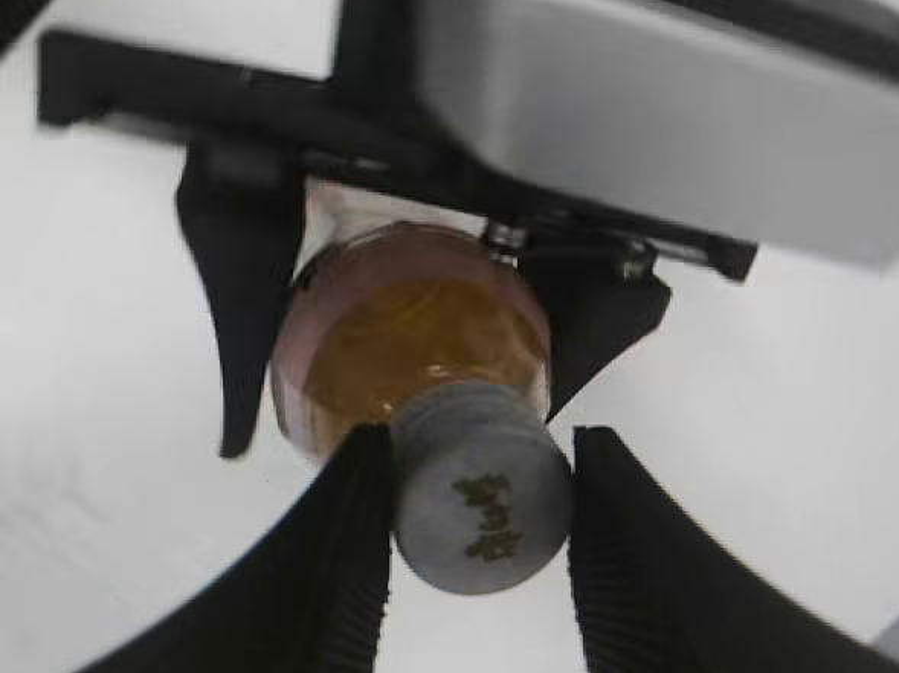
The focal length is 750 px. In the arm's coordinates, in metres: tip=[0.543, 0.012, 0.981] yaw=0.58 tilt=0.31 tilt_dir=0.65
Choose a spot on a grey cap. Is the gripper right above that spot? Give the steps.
Grey cap: at (484, 510)
Going straight down, the gripper lands at: (485, 489)
Offset right in the image ~ -0.004 m
Offset up in the image ~ 0.004 m
Image right, in the arm's axes = (cos(yaw), sin(yaw)) = (cos(0.58), sin(0.58)) = (0.836, 0.548)
Image up, in the arm's axes = (-sin(yaw), cos(yaw)) = (-0.548, 0.836)
Move = offset right * image right + offset up * image up = -0.004 * (0.836, 0.548) + 0.004 * (-0.548, 0.836) = (-0.006, 0.001) m
Goal = tip + move = (0.543, 0.012) + (-0.006, 0.001) = (0.537, 0.013) m
Length of the move = sqrt((-0.006)**2 + 0.001**2) = 0.006 m
Lined up (within 0.02 m)? 0.006 < 0.02, so yes
